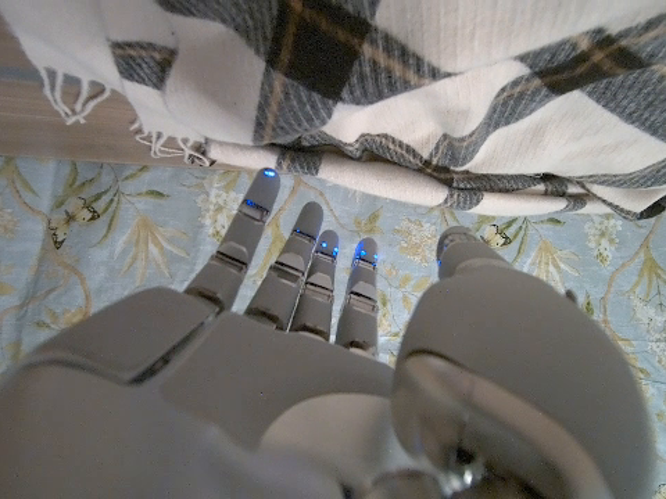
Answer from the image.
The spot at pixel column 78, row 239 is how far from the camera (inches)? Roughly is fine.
19 inches, roughly.
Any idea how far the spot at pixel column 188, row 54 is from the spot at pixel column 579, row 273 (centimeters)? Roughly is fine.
Straight line: 67 centimeters.
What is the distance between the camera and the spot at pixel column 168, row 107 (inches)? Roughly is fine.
Its depth is about 8 inches.
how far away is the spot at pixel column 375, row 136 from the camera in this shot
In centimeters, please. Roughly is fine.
Maybe 28 centimeters.
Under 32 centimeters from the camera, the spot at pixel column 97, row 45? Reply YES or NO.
YES.
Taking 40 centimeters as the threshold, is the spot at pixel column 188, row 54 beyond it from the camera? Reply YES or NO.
NO.
